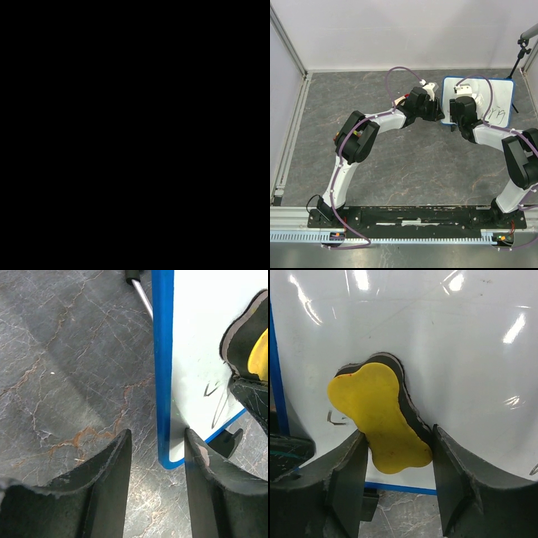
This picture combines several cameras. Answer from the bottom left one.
At what distance from the camera does the board at (199, 337) appear? No need to be exact.
I'd estimate 10 centimeters.
Find the depth of the metal rod at (140, 292). No need to be exact.
Roughly 19 centimeters from the viewpoint.
What's the distance to the surface at (156, 355) from the camera position? No need to be exact.
9 centimeters from the camera.
Range to the surface at (95, 465)? No need to be exact.
Somewhere near 9 centimeters.
What distance is the surface at (137, 313) from the camera at? No need to be exact.
About 19 centimeters.
How do the surface at (7, 326) and the surface at (126, 357) compare, which is closer to the camera?
The surface at (7, 326) sits closer.
Out of the surface at (165, 365) and the surface at (129, 507), which is closer in?
Going with the surface at (165, 365).
